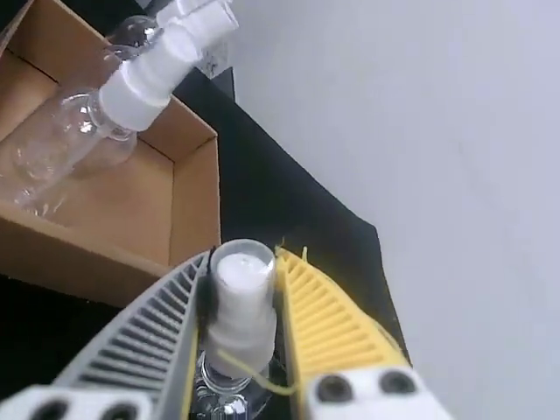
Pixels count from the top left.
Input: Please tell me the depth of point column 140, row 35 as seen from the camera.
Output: About 23.4cm
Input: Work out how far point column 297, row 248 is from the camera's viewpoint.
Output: About 49.5cm
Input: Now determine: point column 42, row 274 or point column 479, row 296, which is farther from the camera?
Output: Point column 479, row 296
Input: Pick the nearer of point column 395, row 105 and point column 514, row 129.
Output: Point column 514, row 129
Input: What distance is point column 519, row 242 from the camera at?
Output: About 71.1cm
